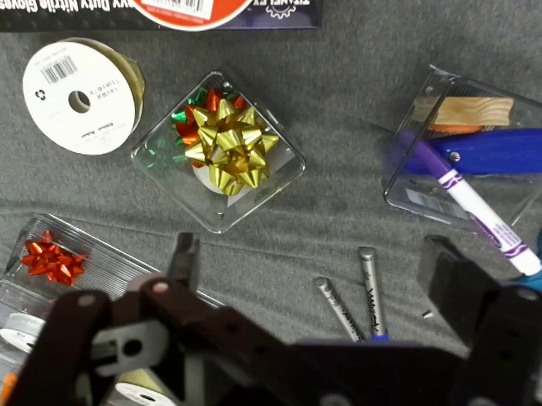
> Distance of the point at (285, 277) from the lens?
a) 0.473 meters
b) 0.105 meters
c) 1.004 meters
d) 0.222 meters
a) 0.473 meters
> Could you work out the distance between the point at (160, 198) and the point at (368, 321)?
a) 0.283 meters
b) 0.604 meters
a) 0.283 meters
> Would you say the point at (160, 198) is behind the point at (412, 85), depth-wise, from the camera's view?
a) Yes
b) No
a) Yes
